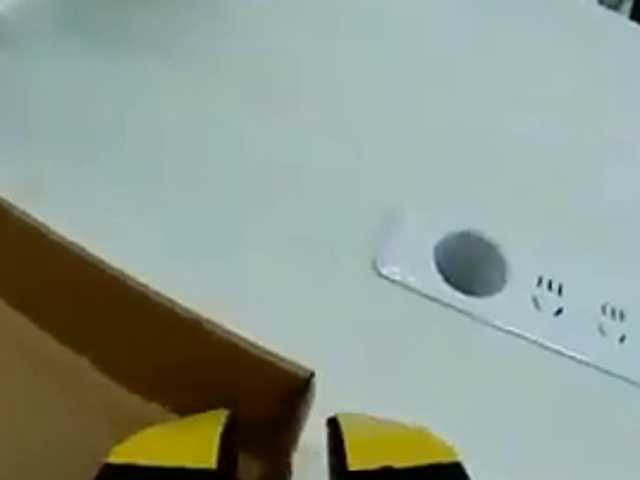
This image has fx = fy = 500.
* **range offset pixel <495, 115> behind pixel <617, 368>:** 123 mm.
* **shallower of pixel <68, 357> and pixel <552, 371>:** Pixel <68, 357>.
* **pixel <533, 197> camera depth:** 292 mm.
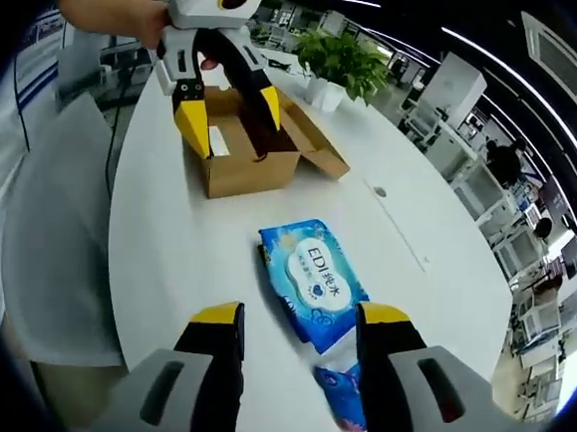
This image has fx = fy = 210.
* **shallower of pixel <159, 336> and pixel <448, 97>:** Pixel <159, 336>.
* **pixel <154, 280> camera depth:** 238 mm.
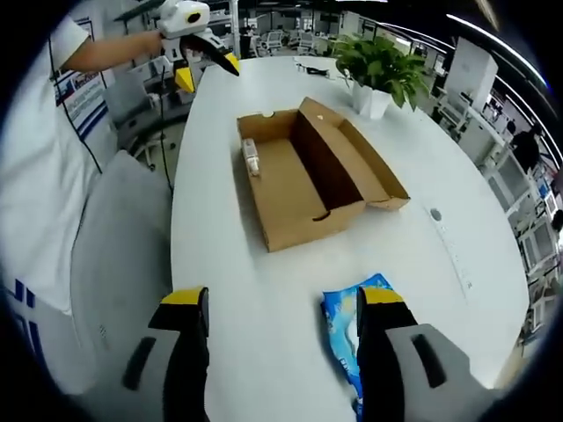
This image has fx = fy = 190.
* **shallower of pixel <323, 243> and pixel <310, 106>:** Pixel <323, 243>.
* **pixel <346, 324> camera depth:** 209 mm.
